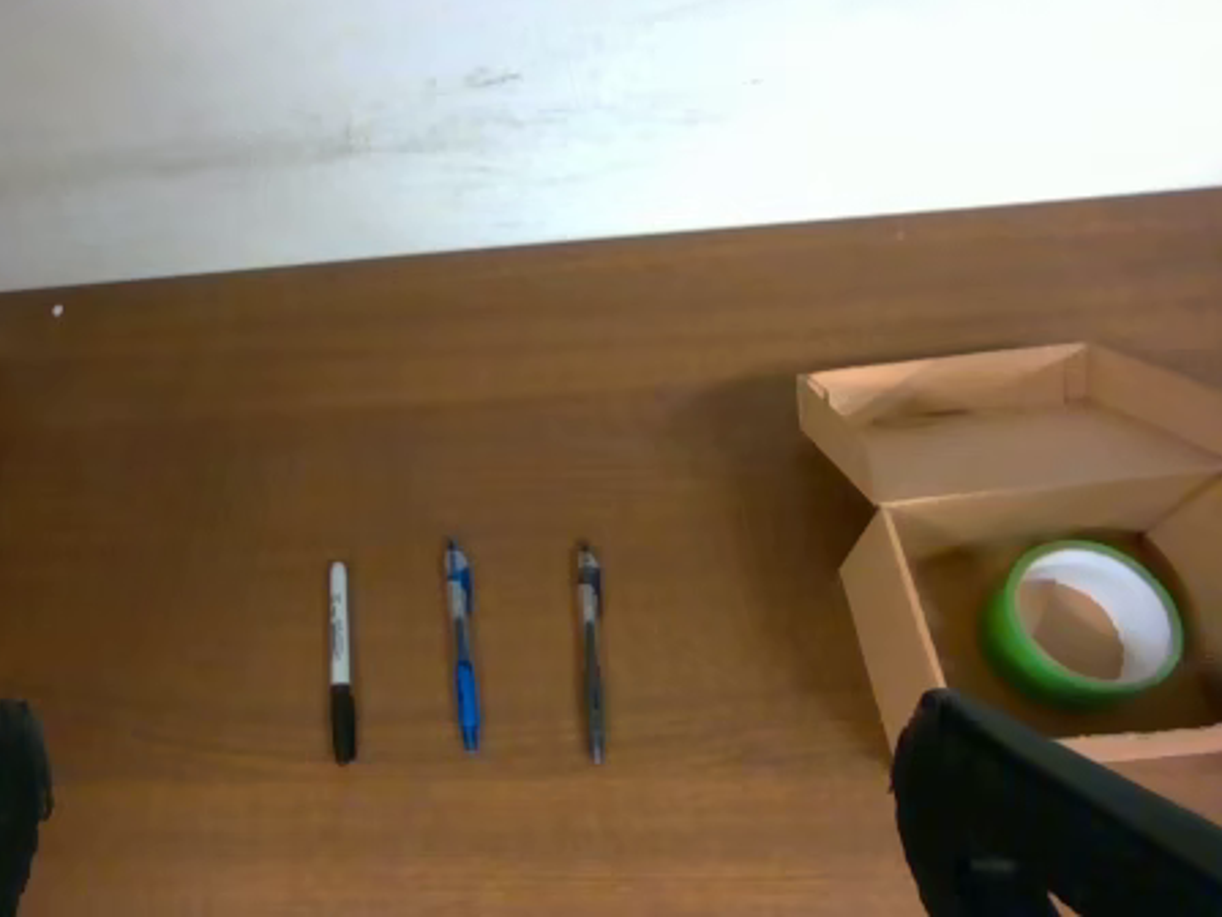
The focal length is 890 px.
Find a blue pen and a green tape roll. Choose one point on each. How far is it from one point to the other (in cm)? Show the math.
Blue pen: at (459, 577), depth ~ 61.1 cm
Green tape roll: at (1089, 566), depth ~ 53.4 cm
Gap in the image plane ~ 38.6 cm
Depth gap = 61.1 - 53.4 = 7.7 cm
Distance = sqrt(gap in the image plane**2 + depth gap**2) = sqrt(38.6**2 + 7.7**2) = 39.4 cm
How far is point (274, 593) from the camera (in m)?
0.628
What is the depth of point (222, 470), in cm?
68.5
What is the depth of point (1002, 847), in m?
0.078
